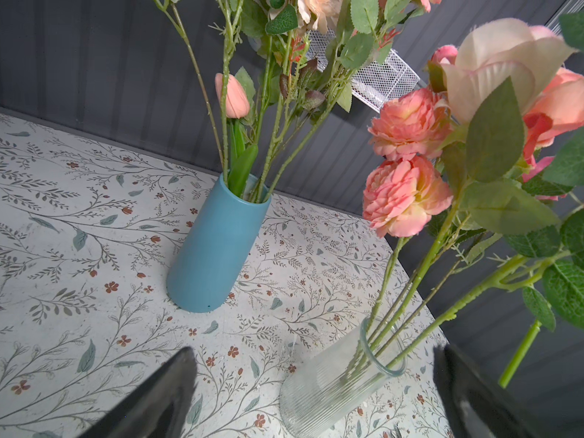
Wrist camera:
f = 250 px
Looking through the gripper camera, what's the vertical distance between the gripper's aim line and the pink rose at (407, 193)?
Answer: up: 16 mm
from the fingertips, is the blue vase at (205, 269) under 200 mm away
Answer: no
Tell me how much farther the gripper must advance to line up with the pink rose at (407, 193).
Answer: 125 mm
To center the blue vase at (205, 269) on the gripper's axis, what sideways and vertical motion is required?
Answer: left: 150 mm; down: 123 mm
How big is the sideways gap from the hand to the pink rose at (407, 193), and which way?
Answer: right: 76 mm
